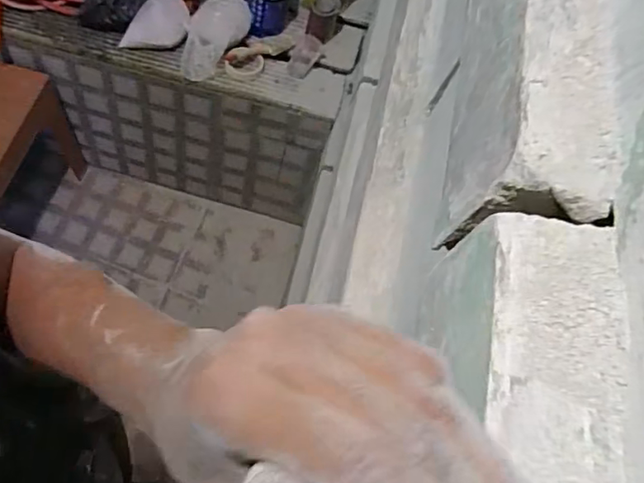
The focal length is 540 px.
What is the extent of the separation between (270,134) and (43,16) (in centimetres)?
64.4

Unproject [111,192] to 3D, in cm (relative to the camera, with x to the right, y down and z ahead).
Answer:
(-69.0, -16.1, 163.3)

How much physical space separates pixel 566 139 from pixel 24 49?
4.454ft

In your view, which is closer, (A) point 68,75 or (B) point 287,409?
(B) point 287,409

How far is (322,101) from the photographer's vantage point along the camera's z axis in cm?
129.8

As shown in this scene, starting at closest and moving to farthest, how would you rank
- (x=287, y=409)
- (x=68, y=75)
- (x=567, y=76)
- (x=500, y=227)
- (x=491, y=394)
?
(x=287, y=409), (x=491, y=394), (x=500, y=227), (x=567, y=76), (x=68, y=75)

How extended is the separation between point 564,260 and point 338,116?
3.675 feet

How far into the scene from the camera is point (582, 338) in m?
0.207

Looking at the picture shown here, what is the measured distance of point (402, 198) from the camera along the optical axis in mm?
553

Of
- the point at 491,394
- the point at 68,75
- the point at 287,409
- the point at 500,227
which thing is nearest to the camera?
the point at 287,409

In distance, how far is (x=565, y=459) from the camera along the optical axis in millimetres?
189

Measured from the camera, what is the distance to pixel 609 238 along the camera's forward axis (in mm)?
232

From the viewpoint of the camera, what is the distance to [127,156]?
5.135ft

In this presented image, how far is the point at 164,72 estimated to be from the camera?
1.241 m

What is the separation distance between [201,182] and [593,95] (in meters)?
1.449

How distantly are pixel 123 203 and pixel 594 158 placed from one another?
5.216 ft

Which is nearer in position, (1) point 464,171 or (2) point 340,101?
(1) point 464,171

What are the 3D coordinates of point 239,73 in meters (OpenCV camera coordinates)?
(-0.214, -0.414, 1.291)

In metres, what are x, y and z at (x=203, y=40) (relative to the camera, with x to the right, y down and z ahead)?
(-0.291, -0.483, 1.241)

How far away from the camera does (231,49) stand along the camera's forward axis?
1259 millimetres

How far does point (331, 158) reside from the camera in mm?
1239

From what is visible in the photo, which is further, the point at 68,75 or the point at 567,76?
the point at 68,75
